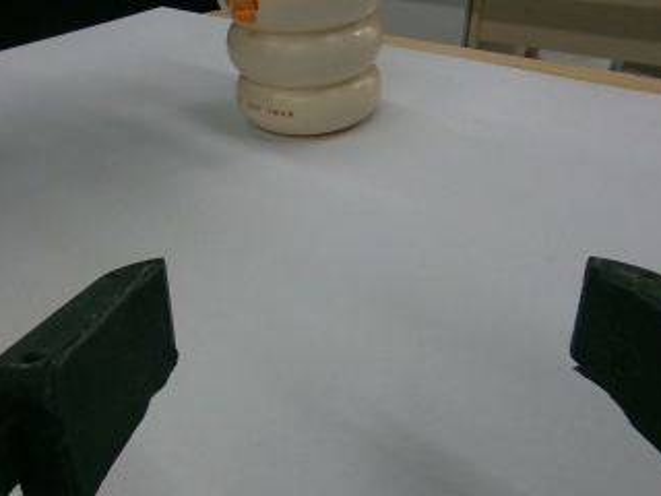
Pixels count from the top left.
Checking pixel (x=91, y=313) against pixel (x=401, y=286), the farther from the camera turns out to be pixel (x=401, y=286).
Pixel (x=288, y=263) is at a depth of 20.7 cm.
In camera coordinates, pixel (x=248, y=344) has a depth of 17.4 cm.
